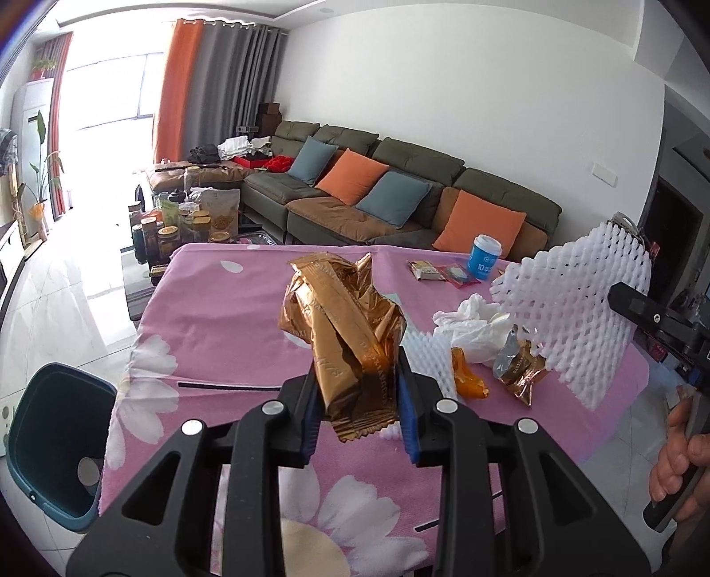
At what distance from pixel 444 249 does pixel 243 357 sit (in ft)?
4.42

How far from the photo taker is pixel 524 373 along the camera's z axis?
0.25 metres

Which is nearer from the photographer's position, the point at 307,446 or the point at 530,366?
the point at 307,446

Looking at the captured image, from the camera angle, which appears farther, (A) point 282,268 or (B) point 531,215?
(B) point 531,215

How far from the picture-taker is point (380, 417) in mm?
101

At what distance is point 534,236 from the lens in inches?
49.23

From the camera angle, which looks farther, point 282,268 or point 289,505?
point 282,268

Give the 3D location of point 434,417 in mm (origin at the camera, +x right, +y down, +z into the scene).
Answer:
(24, 41, 76)

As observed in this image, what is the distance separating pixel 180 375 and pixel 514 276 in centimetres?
27.3

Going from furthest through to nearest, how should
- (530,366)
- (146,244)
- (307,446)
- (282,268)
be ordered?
1. (146,244)
2. (282,268)
3. (530,366)
4. (307,446)

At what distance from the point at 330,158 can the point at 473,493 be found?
2279 millimetres

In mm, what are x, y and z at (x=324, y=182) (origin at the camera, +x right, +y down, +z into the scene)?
(-255, -798, 1970)

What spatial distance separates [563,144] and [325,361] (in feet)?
6.39

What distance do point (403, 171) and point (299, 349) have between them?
1782 millimetres

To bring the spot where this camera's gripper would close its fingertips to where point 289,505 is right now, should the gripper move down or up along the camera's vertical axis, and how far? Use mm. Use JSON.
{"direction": "down", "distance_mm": 112}

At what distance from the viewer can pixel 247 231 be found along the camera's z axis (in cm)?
111.5

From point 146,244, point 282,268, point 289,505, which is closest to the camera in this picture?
point 289,505

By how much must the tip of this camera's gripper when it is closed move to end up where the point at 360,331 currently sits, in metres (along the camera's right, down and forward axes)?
(0.001, -0.017, -0.022)

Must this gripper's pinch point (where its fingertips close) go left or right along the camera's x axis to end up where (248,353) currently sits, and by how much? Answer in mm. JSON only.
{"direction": "left", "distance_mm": 105}

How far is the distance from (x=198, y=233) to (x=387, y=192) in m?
1.20

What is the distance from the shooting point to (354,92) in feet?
7.06

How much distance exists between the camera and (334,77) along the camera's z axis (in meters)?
2.25

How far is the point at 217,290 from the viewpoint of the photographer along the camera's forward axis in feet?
1.00

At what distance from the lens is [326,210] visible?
5.236 ft

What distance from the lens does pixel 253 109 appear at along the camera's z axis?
289.9cm

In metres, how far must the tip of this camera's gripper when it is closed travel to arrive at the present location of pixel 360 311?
0.03

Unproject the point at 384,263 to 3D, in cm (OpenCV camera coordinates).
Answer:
(4.4, -3.8, 44.8)
